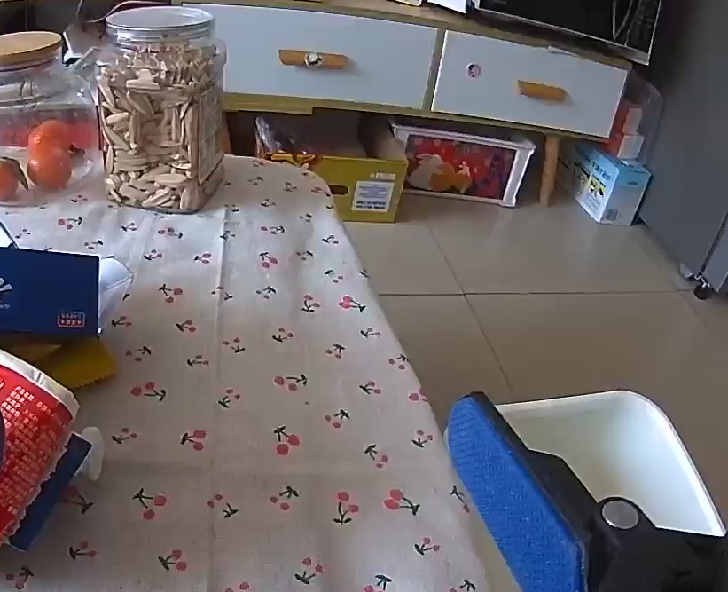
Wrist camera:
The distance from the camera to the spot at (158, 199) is 40 centimetres.
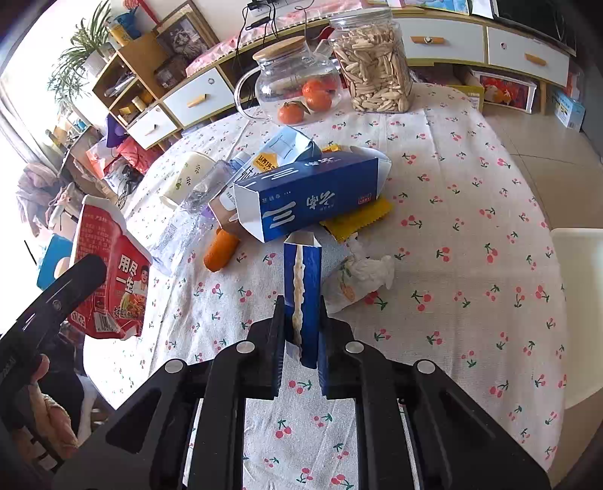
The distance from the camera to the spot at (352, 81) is 25 centimetres.
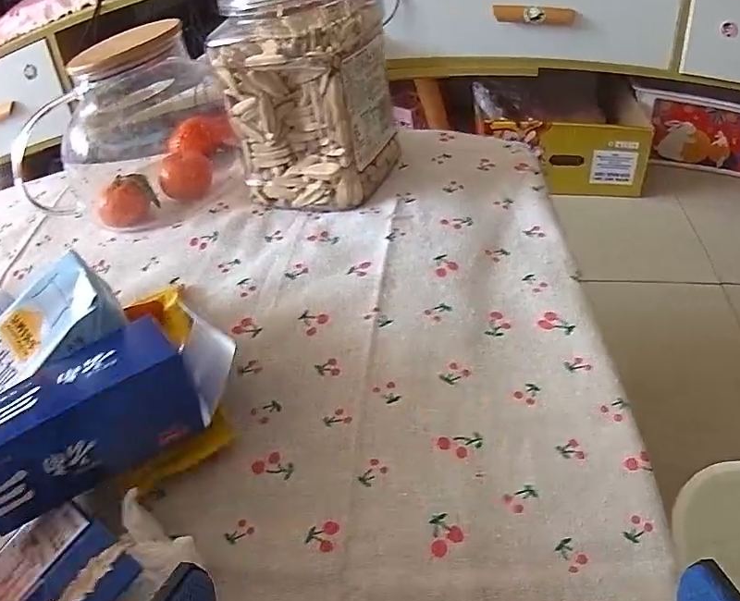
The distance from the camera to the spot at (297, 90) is 32 centimetres.
